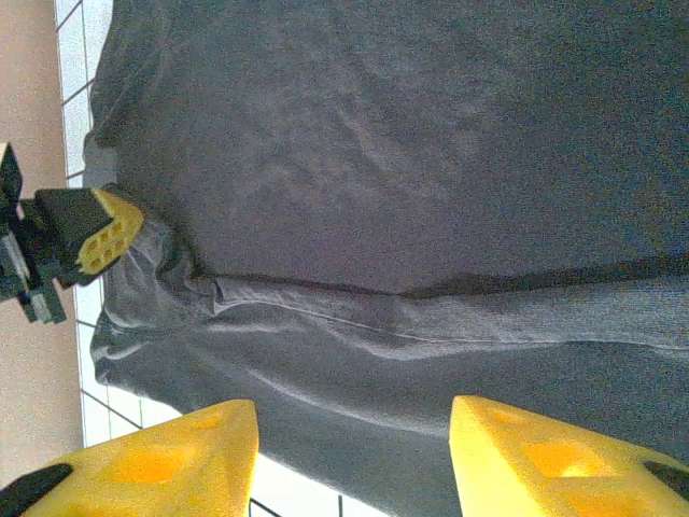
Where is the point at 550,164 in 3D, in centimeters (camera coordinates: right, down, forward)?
(8.3, -4.0, 17.1)

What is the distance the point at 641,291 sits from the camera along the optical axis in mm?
150

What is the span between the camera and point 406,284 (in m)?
0.220

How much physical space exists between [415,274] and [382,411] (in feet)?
0.260

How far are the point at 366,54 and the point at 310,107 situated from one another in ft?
0.160

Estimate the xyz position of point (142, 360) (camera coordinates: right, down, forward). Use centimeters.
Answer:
(-21.0, 10.1, 44.0)

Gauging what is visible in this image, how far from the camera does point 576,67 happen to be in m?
0.162

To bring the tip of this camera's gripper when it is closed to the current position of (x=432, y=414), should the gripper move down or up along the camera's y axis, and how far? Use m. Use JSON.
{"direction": "down", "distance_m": 0.042}

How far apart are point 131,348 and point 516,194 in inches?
16.31

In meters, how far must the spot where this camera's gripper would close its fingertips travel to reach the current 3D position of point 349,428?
0.175

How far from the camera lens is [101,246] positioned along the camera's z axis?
31.5cm

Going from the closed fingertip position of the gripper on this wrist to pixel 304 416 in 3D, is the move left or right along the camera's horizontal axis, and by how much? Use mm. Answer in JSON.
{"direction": "left", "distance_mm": 29}

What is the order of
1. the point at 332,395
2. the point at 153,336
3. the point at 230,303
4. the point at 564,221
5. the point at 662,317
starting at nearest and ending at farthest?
1. the point at 662,317
2. the point at 564,221
3. the point at 332,395
4. the point at 230,303
5. the point at 153,336

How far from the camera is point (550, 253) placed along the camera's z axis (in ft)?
0.569

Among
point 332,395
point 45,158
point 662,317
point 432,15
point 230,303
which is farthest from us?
point 45,158

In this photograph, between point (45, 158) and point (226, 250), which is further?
point (45, 158)

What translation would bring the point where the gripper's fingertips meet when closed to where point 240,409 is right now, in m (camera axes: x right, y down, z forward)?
(-0.022, -0.006, -0.010)

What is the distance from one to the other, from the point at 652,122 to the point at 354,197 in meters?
0.139

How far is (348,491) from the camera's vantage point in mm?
259

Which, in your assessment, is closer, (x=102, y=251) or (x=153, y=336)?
(x=102, y=251)

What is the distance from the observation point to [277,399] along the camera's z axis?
0.300m

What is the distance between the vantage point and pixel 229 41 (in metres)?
0.312

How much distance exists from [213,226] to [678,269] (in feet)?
0.975

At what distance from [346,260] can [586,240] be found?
0.408ft

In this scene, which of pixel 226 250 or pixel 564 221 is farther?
pixel 226 250

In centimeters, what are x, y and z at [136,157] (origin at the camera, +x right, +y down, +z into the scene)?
(-21.2, -10.8, 43.2)

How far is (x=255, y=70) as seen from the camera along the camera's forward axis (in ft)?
0.963
